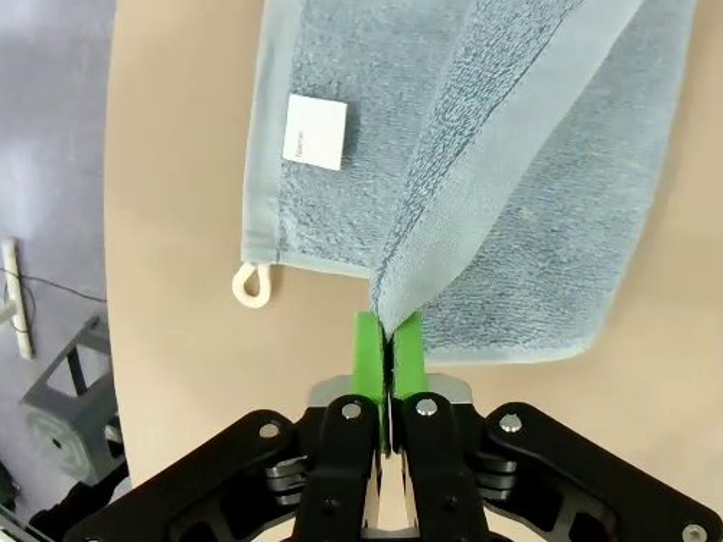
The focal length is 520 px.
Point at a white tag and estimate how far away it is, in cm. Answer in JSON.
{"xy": [315, 124], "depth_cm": 23.8}
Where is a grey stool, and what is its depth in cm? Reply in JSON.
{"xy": [65, 423], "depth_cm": 109.8}
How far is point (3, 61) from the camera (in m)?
1.297
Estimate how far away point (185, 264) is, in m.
0.280
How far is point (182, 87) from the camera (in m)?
0.249
